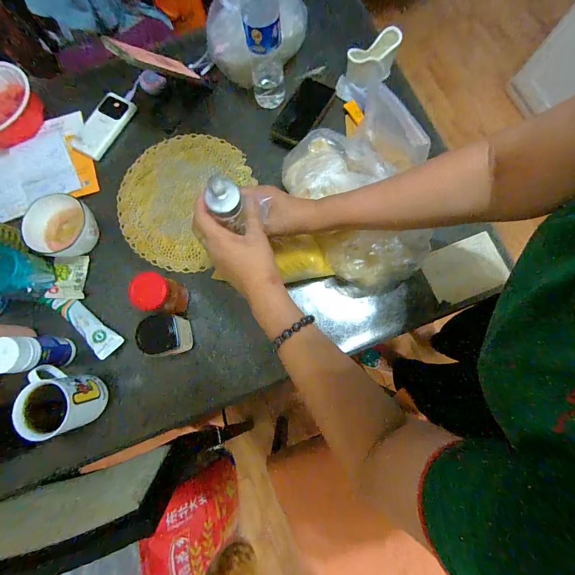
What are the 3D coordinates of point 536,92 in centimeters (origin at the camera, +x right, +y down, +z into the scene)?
(101.7, -79.5, 117.0)

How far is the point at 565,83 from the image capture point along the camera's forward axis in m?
1.097

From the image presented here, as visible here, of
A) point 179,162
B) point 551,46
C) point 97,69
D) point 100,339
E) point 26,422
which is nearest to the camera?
point 26,422

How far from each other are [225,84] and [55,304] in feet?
1.858

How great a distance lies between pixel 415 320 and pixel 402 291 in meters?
0.058

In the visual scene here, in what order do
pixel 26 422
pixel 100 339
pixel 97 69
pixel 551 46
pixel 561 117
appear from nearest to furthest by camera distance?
pixel 561 117 → pixel 26 422 → pixel 100 339 → pixel 551 46 → pixel 97 69

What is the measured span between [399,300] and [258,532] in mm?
1118

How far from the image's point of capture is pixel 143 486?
0.470m

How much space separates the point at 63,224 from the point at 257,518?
1.202 meters

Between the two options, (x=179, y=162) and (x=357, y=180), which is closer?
(x=357, y=180)

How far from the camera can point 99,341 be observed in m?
0.508

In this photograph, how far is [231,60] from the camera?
56.3 cm

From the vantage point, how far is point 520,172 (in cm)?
30.1

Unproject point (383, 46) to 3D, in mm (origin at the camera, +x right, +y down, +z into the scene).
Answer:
(197, -494, 586)

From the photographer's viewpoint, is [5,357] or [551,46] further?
[551,46]

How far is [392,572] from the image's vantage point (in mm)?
653

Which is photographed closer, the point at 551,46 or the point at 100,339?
the point at 100,339

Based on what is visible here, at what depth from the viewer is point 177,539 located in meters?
0.798

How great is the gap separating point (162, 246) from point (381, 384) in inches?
28.46

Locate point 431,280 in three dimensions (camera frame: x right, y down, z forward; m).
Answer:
(0.270, -0.012, 0.540)

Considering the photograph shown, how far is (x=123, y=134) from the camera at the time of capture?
0.617 meters

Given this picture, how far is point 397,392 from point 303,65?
2.832 feet

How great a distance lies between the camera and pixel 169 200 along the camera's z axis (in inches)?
23.01
